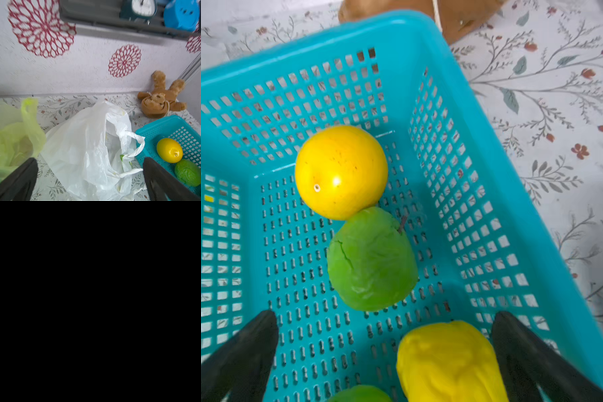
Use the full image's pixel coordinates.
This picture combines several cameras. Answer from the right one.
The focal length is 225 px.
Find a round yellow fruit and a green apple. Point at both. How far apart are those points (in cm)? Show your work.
Round yellow fruit: at (340, 172), depth ≈ 19.9 cm
Green apple: at (372, 260), depth ≈ 17.3 cm
Gap in the image plane ≈ 7.2 cm
Depth gap = 19.9 - 17.3 = 2.6 cm
Total distance = sqrt(gap in the image plane^2 + depth gap^2) = sqrt(7.2^2 + 2.6^2) = 7.7 cm
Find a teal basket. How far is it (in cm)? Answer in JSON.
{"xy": [276, 52], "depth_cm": 19.1}
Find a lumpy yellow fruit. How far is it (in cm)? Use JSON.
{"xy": [450, 362], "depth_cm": 14.0}
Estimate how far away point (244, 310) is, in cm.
21.6
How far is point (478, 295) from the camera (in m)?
0.182
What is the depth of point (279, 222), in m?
0.251
